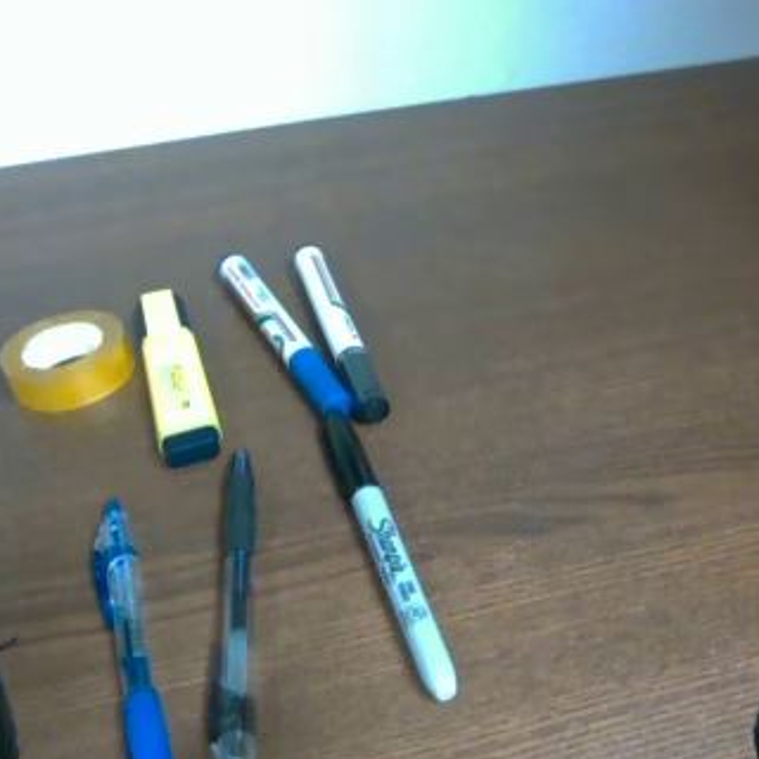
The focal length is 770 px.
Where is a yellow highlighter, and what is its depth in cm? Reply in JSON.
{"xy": [169, 347], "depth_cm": 35.9}
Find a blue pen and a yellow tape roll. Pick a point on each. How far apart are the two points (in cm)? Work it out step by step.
Blue pen: at (117, 560), depth ~ 27.7 cm
Yellow tape roll: at (69, 361), depth ~ 36.2 cm
Difference in the image plane ~ 9.4 cm
Depth difference = 36.2 - 27.7 = 8.5 cm
Total distance = sqrt(difference in the image plane**2 + depth difference**2) = sqrt(9.4**2 + 8.5**2) = 12.7 cm
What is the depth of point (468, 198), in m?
0.488
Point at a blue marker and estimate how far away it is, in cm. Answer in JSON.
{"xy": [328, 394], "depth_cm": 33.3}
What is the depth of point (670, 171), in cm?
50.5
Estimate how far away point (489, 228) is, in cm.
45.9
